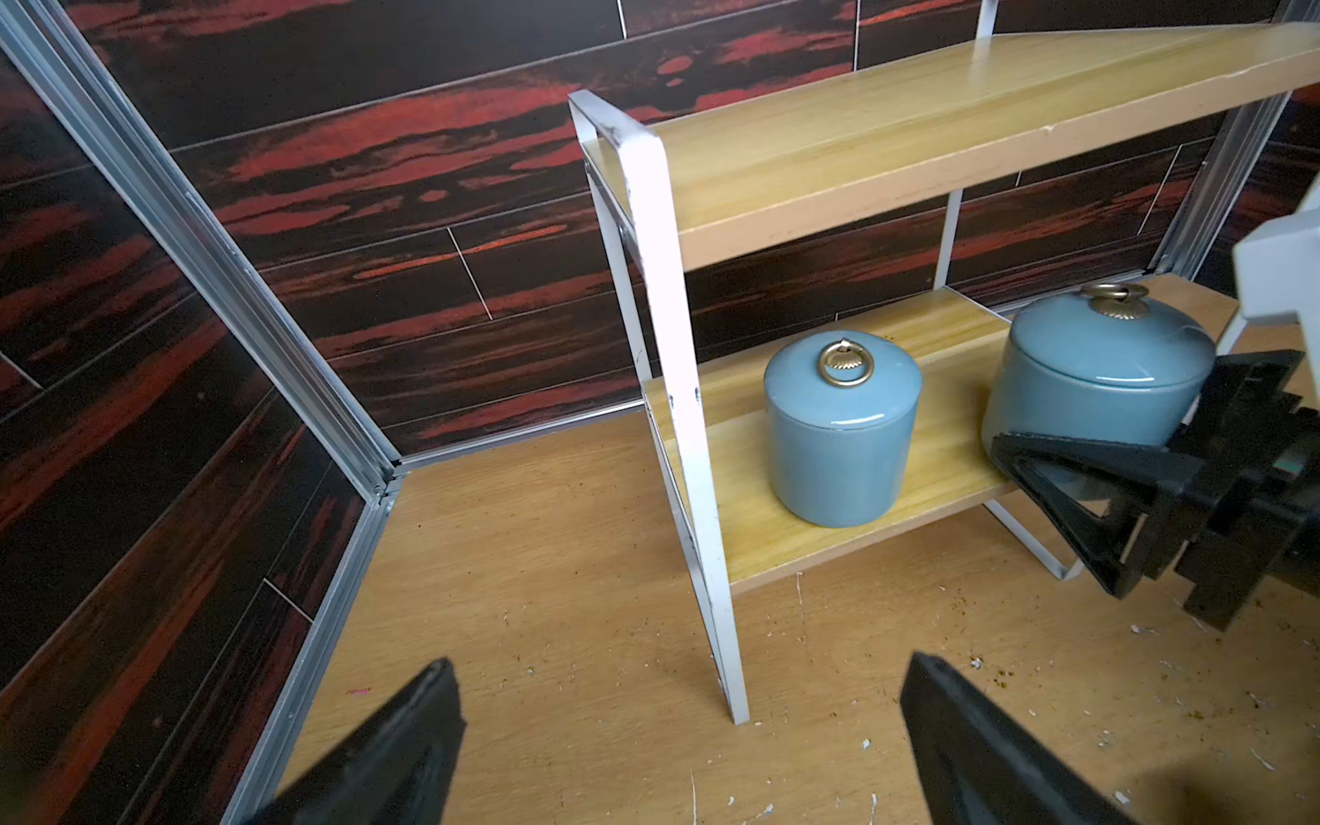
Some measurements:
Along its longest axis, the blue canister at x=841, y=379 measures 9.7 cm.
Measured across, the blue canister at x=841, y=379 comes to 6.5 cm.
The range from the camera to the blue canister at x=841, y=379 is 21.1 cm.
